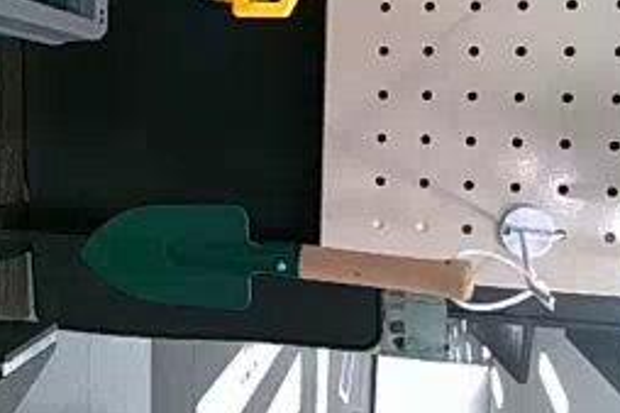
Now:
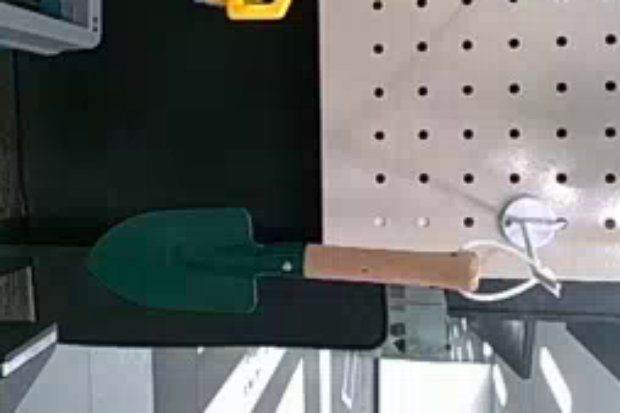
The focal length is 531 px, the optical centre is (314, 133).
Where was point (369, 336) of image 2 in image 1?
[364, 336]
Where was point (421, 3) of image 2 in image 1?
[429, 7]
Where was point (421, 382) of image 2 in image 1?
[418, 381]
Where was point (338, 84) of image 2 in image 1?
[342, 85]
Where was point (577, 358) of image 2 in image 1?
[575, 365]
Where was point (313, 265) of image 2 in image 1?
[308, 266]
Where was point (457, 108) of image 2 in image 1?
[461, 115]
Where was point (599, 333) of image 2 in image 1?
[598, 342]
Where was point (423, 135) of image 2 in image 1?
[425, 140]
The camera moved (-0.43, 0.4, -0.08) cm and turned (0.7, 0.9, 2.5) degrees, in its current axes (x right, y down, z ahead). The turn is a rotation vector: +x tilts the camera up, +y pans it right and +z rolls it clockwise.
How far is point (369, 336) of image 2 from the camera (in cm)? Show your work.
In image 1: (364, 336)
Lens distortion: small
Corrected for the turn = (364, 336) rotated by (-0.7, -0.9, -2.5) degrees = (365, 341)
Disparity in y = 341 − 336 = 5 px, too small to triangulate
Depth by eye ≈ 40.6 cm
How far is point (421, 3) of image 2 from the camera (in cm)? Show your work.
In image 1: (429, 7)
Lens distortion: small
Corrected for the turn = (429, 7) rotated by (-0.7, -0.9, -2.5) degrees = (415, 10)
Disparity in y = 10 − 3 = 7 px, too small to triangulate
Depth by eye ≈ 35.3 cm
